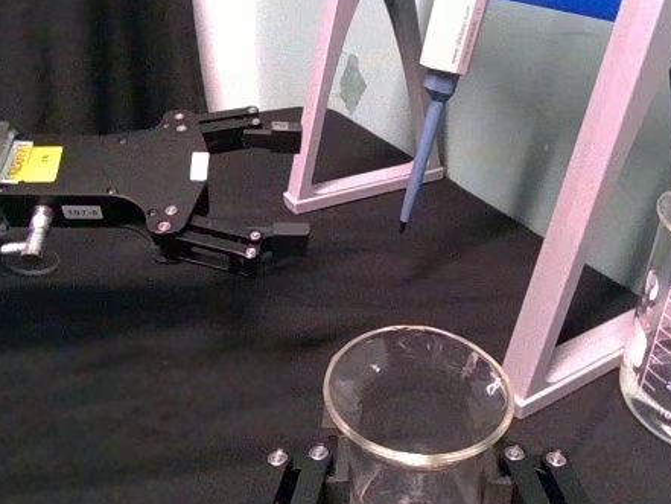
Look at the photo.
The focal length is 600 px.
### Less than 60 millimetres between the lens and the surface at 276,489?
No

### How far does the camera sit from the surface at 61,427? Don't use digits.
Three hundred thirty-four millimetres

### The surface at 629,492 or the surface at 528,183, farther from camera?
The surface at 528,183

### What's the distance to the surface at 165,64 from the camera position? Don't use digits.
Nine hundred sixty millimetres

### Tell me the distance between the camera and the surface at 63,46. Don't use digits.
Eight hundred seventy-one millimetres

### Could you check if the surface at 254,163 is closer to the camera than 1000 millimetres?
Yes

